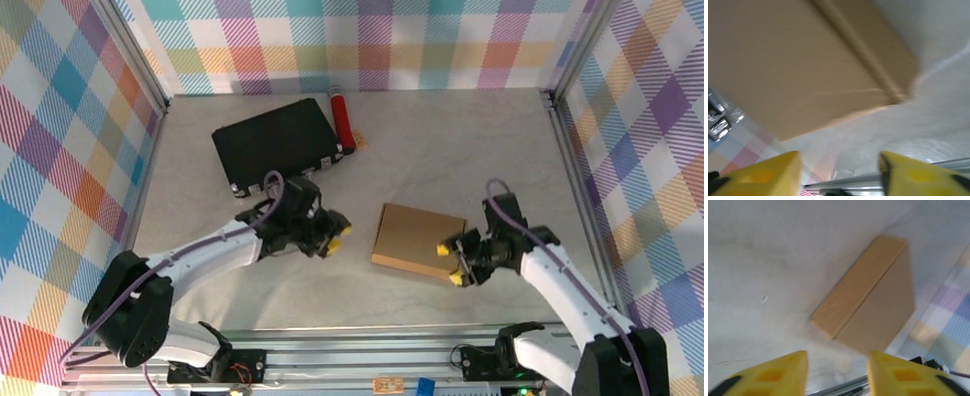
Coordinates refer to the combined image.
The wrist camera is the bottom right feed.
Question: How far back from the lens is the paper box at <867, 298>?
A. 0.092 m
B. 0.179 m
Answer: B

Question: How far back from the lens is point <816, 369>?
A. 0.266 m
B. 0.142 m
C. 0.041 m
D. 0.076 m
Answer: A

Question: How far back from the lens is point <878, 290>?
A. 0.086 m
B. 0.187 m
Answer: B

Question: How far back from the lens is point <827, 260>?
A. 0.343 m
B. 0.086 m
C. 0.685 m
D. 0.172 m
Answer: D

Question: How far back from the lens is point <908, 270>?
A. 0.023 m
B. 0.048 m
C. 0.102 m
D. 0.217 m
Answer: D

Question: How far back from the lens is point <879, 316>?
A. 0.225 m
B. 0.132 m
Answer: A

